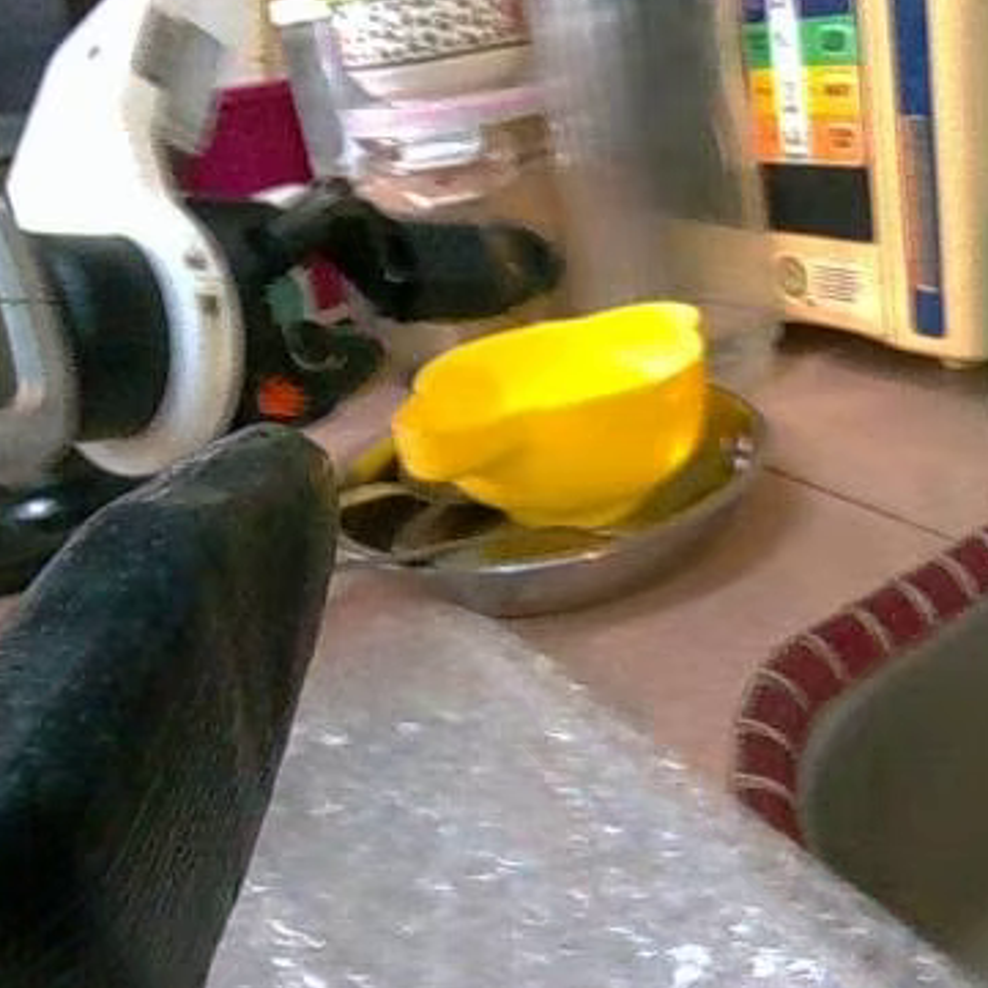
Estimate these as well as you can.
**how wide the yellow bowl is? A rough figure will do. Say it as you would aloud.**
ten centimetres

**Please compute the straight-line distance between the yellow bowl near (559, 422) and the shallow metal dish near (504, 573). A rough figure will do. Say it as you would aloud.**
five centimetres

